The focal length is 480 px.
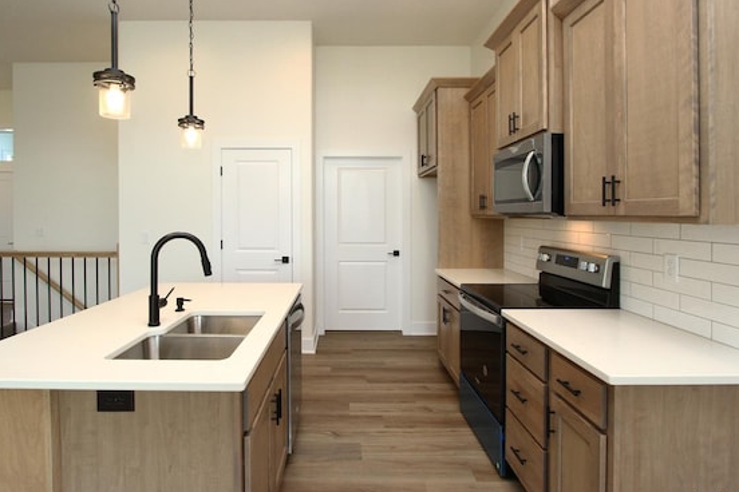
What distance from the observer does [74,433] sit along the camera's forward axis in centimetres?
151

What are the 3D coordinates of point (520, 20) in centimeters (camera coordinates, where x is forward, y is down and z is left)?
(260, -125, -84)

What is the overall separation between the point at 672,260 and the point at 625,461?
0.95m

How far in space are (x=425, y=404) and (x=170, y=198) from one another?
3119 mm

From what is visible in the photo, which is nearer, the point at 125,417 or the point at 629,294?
the point at 125,417

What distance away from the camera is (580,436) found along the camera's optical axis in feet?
5.33

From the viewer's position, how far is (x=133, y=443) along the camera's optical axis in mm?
1528

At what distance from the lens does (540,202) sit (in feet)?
7.86

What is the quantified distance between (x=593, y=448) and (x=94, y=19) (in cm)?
536

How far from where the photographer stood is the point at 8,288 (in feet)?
24.9

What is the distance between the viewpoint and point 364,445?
2.84 metres

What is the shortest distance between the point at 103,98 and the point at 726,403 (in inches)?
96.6

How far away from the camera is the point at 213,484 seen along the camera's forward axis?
1.53m

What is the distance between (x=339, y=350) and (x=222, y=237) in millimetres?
1623

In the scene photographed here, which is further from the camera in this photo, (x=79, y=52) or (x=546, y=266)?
(x=79, y=52)

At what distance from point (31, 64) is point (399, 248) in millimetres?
5021

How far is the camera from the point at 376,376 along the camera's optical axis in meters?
4.07

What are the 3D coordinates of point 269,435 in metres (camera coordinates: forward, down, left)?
(1.96, 0.77, 0.40)

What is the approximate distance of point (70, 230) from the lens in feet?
19.7

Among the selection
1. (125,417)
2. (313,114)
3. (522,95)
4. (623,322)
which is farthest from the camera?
(313,114)

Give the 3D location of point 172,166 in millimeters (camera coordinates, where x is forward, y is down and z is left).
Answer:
(4714, -783, 1932)

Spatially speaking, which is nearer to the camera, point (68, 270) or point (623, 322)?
point (623, 322)

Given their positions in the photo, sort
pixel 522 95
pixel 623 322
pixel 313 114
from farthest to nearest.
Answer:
pixel 313 114
pixel 522 95
pixel 623 322
